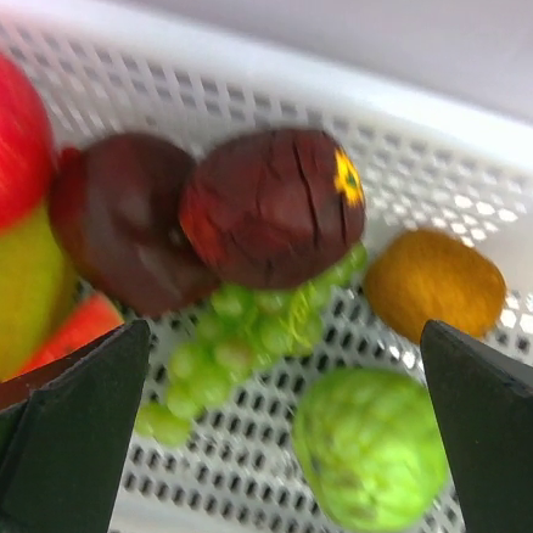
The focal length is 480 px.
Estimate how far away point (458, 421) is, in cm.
12.0
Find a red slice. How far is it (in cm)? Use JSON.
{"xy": [96, 315], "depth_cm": 20.8}
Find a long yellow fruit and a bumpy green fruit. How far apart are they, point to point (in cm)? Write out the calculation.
Long yellow fruit: at (12, 279), depth ≈ 21.7 cm
Bumpy green fruit: at (366, 442), depth ≈ 19.3 cm
Difference in the image plane ≈ 17.2 cm
Depth difference = 21.7 - 19.3 = 2.4 cm
Straight-line distance = √(difference in the image plane² + depth difference²) = √(17.2² + 2.4²) = 17.4 cm
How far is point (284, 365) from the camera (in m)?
0.265
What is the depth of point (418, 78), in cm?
16.8
